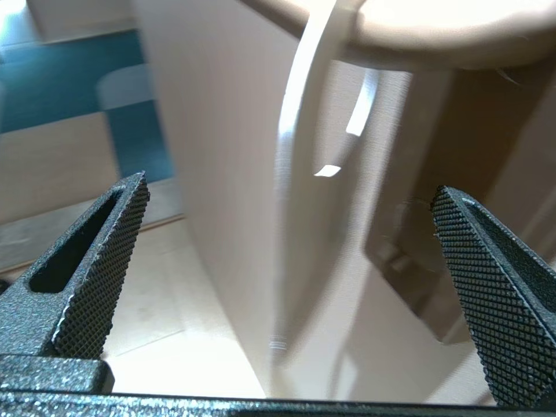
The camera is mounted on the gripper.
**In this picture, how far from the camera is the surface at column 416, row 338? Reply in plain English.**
The depth of the surface at column 416, row 338 is 0.8 feet.

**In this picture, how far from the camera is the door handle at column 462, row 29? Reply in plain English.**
The depth of the door handle at column 462, row 29 is 0.3 feet.

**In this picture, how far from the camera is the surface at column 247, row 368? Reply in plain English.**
The depth of the surface at column 247, row 368 is 3.3 feet.

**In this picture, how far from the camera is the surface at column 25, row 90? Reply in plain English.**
The depth of the surface at column 25, row 90 is 6.7 feet.

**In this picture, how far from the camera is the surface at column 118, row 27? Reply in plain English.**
The depth of the surface at column 118, row 27 is 8.8 feet.

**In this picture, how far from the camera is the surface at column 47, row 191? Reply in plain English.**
The depth of the surface at column 47, row 191 is 4.8 feet.

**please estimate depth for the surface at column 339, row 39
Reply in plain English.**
In this image, the depth of the surface at column 339, row 39 is roughly 0.3 feet.

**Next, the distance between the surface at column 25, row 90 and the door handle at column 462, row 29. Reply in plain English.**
Going straight from the surface at column 25, row 90 to the door handle at column 462, row 29 covers 8.3 feet.

